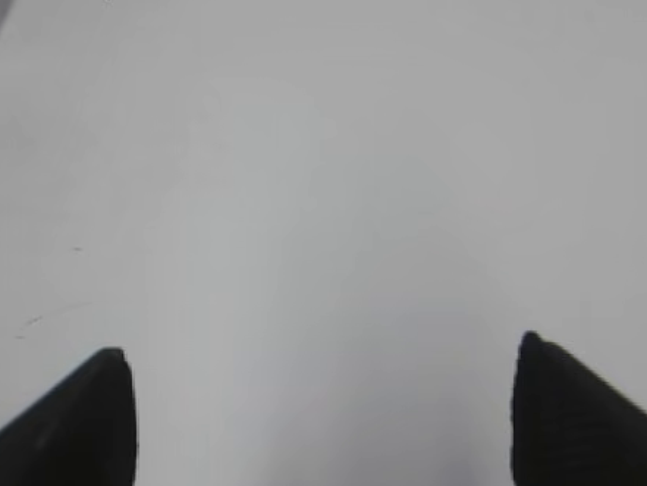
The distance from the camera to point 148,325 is 36.3 centimeters.
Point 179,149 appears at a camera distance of 42.8 centimeters.
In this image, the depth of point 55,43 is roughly 47.6 centimeters.
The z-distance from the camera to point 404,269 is 38.4 centimeters.
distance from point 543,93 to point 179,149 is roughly 23.0 centimeters
